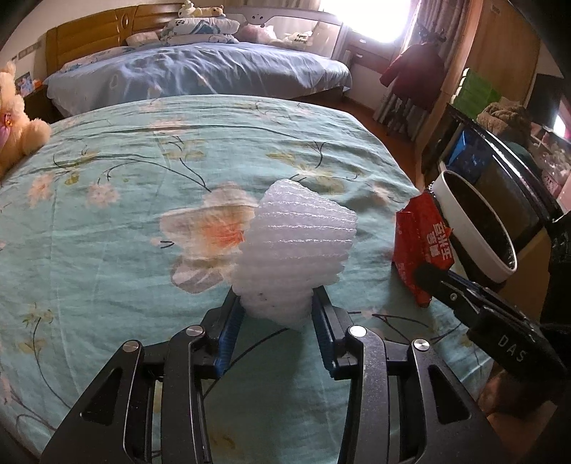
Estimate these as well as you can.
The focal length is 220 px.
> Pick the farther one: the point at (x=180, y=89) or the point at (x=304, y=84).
The point at (x=304, y=84).
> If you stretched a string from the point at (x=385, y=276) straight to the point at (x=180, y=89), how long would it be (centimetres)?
55.3 cm.
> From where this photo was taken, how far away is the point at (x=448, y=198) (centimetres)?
21.4 cm.
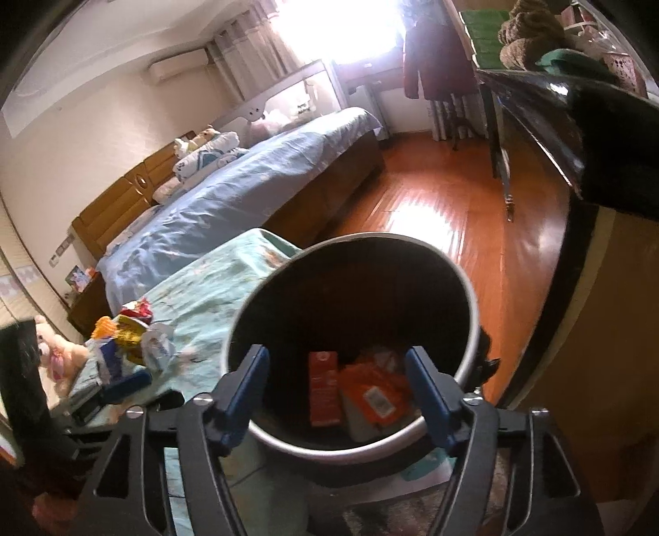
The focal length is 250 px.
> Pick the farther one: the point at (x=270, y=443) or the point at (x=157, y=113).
The point at (x=157, y=113).
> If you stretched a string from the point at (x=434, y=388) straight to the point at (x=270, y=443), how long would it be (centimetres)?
10.0 cm.
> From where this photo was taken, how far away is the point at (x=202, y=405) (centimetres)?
6.9 cm.
